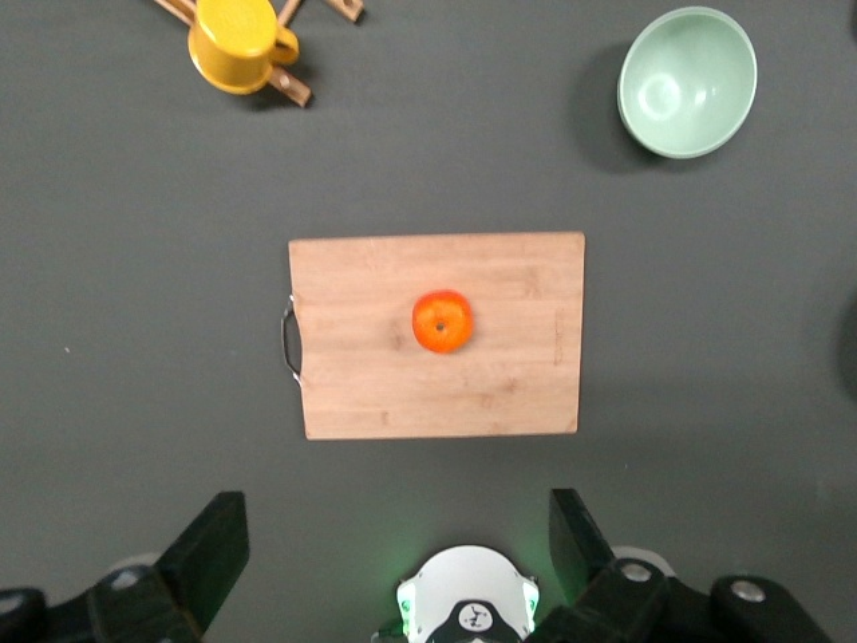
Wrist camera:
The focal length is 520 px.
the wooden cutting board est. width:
32.4 centimeters
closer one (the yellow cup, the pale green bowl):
the yellow cup
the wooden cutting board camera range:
61.4 centimeters
